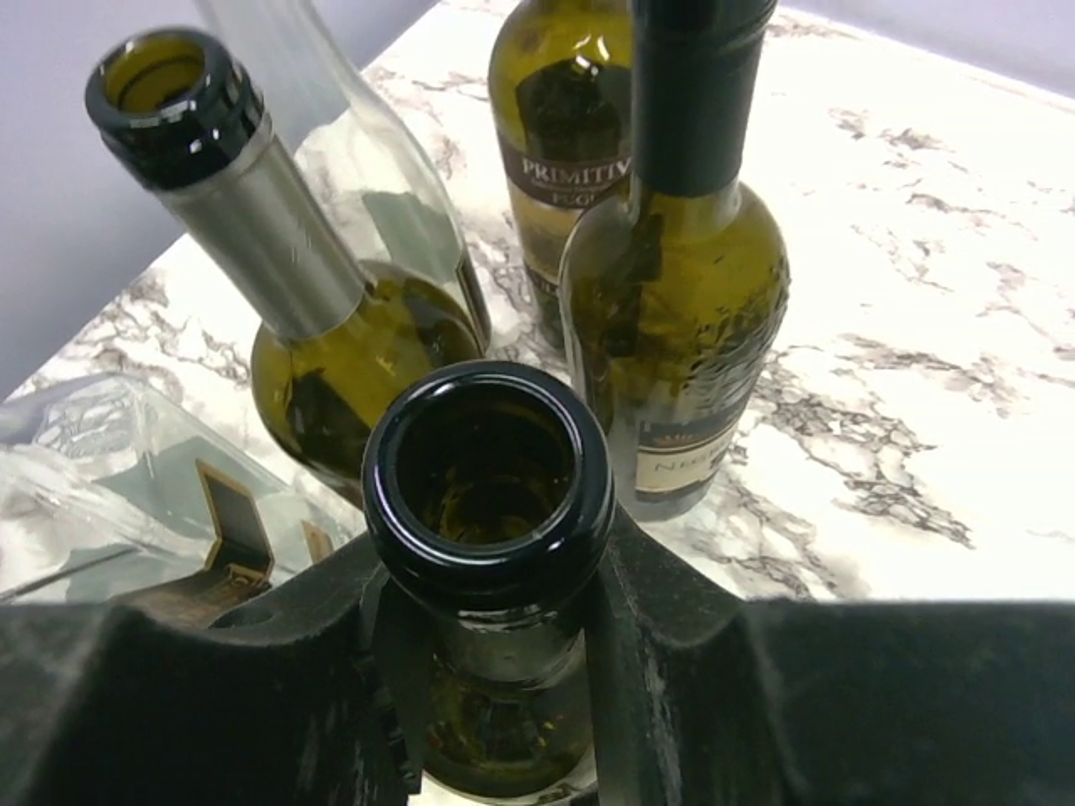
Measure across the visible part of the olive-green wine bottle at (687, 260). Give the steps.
Real span ≈ 6.7 cm
Endpoints: (563, 260), (786, 260)
Span in pixels = 786 - 563 = 223 px
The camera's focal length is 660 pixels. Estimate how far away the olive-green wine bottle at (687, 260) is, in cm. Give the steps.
Depth = focal length · real span / span in pixels = 660 · 6.7 / 223 = 19.8 cm
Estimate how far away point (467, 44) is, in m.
0.549
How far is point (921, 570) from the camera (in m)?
0.341
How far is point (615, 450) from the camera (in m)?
0.273
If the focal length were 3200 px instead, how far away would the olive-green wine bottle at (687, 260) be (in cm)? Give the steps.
Depth = focal length · real span / span in pixels = 3200 · 6.7 / 223 = 96.1 cm
